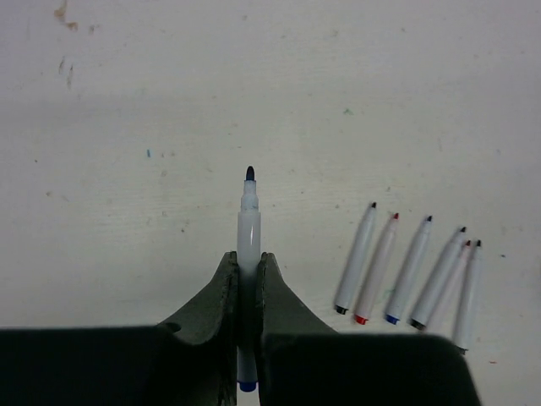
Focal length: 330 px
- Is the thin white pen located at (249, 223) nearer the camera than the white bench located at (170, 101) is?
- yes
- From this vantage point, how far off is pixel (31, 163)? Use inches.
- 9.5 inches
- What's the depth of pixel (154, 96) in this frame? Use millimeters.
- 255 millimeters
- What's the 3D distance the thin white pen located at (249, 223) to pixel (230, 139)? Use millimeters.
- 138 millimeters
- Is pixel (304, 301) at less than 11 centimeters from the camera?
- no
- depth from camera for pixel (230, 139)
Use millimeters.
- 255 millimeters
